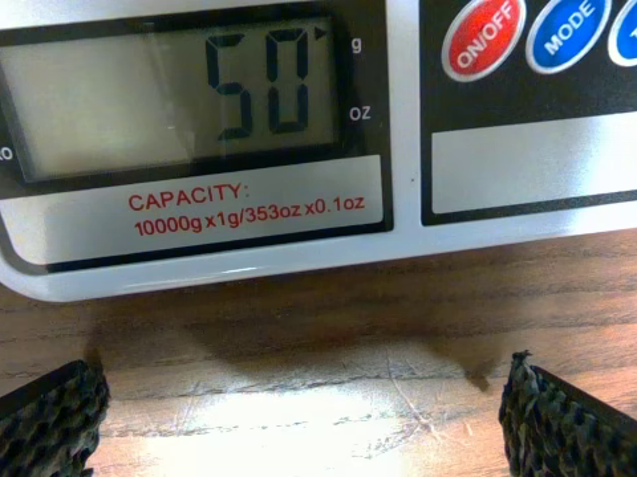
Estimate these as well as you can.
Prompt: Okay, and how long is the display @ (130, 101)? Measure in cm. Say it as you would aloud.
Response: five centimetres

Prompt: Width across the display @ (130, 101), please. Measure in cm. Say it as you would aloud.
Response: two centimetres

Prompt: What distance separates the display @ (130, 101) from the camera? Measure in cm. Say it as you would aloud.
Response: seven centimetres

